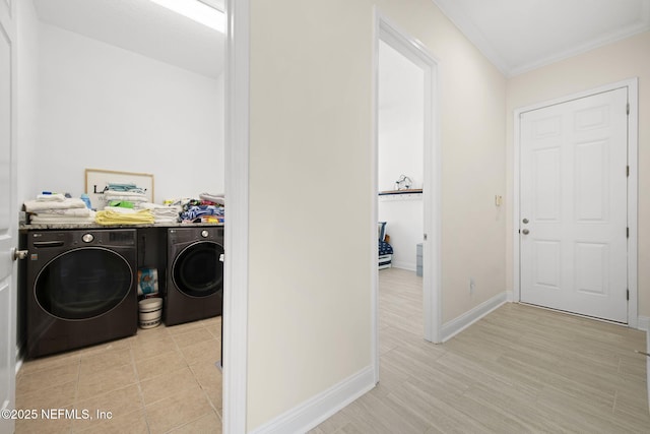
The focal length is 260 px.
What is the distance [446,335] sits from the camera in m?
2.25

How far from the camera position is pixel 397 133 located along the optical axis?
17.3 ft

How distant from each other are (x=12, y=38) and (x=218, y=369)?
6.82ft

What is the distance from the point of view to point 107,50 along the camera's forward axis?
2748 millimetres

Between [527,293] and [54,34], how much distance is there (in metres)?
5.74

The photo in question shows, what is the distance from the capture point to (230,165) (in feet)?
3.56

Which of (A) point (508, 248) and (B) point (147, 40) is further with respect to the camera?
(A) point (508, 248)

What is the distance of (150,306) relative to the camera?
2451 millimetres

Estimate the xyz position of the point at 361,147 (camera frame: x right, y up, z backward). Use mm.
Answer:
(220, 421, -1585)

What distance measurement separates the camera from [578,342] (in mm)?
2207

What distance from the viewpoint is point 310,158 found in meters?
1.34

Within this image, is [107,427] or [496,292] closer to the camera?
[107,427]

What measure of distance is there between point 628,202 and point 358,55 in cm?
304

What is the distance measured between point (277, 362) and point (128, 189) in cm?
268

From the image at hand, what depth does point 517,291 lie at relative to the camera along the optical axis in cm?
321

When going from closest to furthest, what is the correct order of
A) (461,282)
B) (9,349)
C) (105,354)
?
(9,349) < (105,354) < (461,282)

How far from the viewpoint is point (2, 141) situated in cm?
104

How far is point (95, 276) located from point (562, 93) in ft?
16.2

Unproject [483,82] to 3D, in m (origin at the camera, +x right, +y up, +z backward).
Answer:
(1.72, 1.45, -2.82)

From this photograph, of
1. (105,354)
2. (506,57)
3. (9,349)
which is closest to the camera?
(9,349)

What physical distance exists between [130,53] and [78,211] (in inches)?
77.8

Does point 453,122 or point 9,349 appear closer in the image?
point 9,349

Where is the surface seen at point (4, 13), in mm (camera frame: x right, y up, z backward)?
(-1353, 857, -1098)
